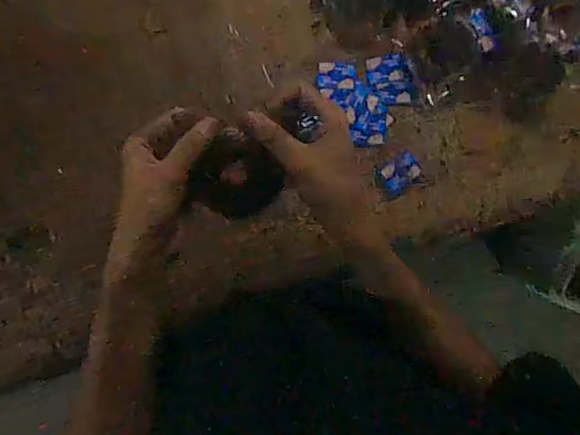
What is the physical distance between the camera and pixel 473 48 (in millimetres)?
665

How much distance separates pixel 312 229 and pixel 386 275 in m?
0.088

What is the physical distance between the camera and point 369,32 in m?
0.665

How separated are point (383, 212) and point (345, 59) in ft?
0.690

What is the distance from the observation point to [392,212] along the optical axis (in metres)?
0.688

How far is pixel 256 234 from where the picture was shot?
1.564ft

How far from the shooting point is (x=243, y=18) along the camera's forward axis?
658mm

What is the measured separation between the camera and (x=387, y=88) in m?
0.681

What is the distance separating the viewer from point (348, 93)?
0.674m

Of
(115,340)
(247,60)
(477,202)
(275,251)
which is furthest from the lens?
(477,202)

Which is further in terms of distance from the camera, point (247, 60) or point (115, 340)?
point (247, 60)

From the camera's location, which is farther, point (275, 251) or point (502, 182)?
point (502, 182)

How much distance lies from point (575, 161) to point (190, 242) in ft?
1.942

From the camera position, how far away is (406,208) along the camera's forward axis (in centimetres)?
69.8

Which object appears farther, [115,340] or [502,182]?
[502,182]

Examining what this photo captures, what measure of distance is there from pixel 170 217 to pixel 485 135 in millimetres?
476

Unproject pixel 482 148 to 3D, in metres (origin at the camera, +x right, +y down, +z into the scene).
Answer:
(0.275, -0.098, 0.710)

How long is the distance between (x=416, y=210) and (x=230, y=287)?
13.24 inches

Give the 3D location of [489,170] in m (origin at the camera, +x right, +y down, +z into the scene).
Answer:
(0.288, -0.067, 0.719)

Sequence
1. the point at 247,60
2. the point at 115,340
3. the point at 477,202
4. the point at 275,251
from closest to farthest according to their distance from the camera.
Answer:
1. the point at 115,340
2. the point at 275,251
3. the point at 247,60
4. the point at 477,202

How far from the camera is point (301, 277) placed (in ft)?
1.601

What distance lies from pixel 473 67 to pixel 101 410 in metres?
0.599

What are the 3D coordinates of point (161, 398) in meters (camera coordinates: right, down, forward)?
(-0.109, 0.154, 0.434)
